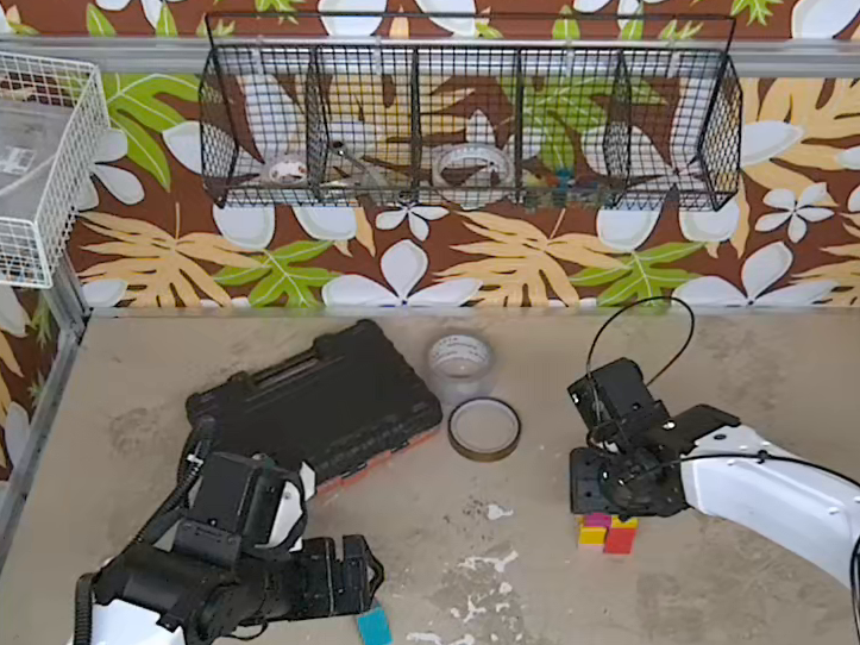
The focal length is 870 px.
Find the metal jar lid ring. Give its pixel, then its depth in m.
(477, 421), 1.105 m
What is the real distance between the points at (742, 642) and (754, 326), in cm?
48.4
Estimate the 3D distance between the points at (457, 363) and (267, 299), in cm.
30.4
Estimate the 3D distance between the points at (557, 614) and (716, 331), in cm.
49.0
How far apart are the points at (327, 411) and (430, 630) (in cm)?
29.7
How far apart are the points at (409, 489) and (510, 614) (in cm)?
19.8
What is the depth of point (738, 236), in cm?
117.3
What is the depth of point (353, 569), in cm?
73.6
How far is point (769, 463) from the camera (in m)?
0.626
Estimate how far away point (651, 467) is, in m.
0.698
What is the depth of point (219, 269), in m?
1.217
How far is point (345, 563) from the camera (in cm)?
74.1
